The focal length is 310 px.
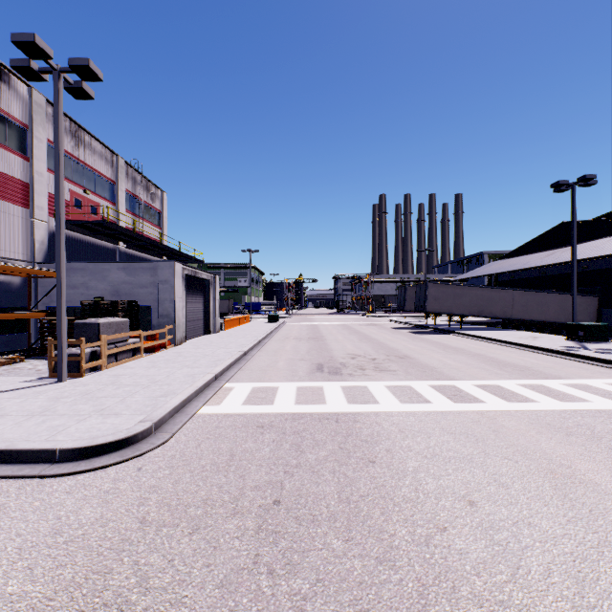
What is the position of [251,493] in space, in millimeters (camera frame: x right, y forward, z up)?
(-767, 4270, -2622)

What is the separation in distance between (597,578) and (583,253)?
28485 mm

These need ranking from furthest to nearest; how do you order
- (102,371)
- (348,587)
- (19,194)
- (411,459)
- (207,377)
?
(19,194)
(102,371)
(207,377)
(411,459)
(348,587)

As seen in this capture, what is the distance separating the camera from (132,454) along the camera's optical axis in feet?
17.3

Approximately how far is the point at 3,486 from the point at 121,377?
592 cm

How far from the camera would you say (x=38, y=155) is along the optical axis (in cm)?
1784

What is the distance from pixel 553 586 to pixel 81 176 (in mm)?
28802

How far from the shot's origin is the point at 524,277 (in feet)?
120

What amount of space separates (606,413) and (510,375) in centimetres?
386

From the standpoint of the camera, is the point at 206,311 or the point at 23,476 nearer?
the point at 23,476

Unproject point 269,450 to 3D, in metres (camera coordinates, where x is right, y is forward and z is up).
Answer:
(-0.66, 5.52, -2.61)

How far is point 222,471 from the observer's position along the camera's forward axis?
484 centimetres

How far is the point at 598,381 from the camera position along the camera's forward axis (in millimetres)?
10125

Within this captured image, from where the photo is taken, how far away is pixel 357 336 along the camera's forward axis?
977 inches

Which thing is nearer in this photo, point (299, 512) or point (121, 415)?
point (299, 512)

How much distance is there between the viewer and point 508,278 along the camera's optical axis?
39438 mm

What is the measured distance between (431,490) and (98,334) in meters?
12.0

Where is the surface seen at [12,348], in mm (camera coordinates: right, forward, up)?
(-15684, 16375, -2277)

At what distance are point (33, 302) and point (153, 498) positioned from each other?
19.2m

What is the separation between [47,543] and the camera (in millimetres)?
3412

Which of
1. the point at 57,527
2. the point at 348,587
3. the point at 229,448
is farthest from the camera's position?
the point at 229,448

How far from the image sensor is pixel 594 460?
16.7 ft

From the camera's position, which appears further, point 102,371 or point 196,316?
point 196,316
